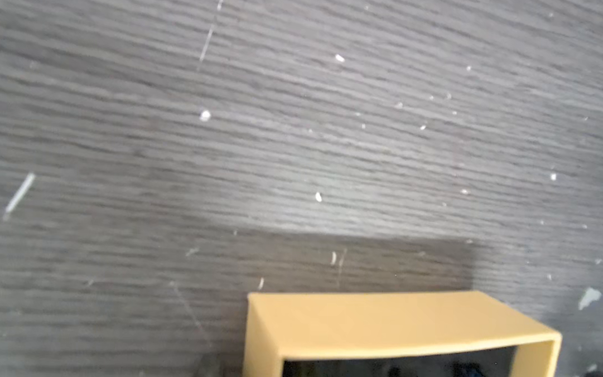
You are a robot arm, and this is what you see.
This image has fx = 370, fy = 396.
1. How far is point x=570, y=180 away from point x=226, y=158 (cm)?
Approximately 11.7 cm
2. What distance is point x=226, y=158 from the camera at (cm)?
Approximately 8.7 cm
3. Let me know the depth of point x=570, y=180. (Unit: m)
Approximately 0.138 m
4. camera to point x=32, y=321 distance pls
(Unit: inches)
Approximately 3.0 in
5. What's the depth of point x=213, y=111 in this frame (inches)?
Approximately 3.3 in
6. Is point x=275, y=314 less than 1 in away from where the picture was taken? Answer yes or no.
No
